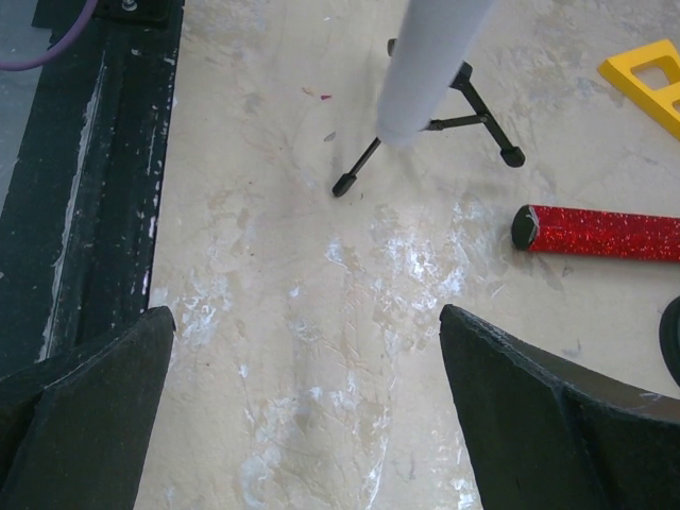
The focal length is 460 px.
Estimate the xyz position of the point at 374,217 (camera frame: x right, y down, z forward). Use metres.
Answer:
(0.029, -0.032, 0.395)

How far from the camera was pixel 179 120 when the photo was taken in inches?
15.52

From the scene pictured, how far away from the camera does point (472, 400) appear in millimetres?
122

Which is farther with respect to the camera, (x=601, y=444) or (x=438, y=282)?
(x=438, y=282)

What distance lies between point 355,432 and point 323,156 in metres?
0.230

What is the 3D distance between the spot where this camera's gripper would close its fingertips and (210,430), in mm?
198

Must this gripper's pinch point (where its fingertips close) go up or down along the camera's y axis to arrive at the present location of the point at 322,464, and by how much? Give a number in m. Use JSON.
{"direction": "down", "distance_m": 0.115}

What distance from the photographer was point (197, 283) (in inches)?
13.49

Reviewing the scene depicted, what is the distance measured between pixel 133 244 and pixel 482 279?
28.2cm

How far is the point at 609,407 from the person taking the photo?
2.77 inches

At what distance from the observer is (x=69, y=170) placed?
1.143 feet

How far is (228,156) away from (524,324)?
282 millimetres

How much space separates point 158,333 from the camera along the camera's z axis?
0.433 ft

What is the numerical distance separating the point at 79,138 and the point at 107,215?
0.073 m

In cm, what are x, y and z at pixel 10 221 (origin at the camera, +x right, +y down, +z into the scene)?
(-24.5, -2.5, 32.4)

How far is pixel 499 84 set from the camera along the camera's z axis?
483mm

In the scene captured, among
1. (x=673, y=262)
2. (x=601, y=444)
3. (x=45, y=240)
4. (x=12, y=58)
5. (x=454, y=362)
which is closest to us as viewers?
(x=601, y=444)

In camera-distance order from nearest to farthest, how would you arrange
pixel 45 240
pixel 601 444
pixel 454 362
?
pixel 601 444
pixel 454 362
pixel 45 240

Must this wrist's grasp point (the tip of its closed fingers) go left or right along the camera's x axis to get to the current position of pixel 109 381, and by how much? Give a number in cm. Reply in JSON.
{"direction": "left", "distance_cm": 3.9}

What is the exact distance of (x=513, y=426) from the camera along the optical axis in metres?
0.098

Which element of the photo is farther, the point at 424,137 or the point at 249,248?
the point at 424,137

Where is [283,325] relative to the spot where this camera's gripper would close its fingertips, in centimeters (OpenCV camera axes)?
(-3.1, 2.5, 19.6)

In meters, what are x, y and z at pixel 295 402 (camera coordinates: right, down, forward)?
(-0.032, 0.104, 0.325)

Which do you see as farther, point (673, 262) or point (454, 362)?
point (673, 262)

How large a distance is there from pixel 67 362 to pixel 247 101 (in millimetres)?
362

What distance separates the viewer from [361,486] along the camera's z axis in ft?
1.023

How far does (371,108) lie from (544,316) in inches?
9.42
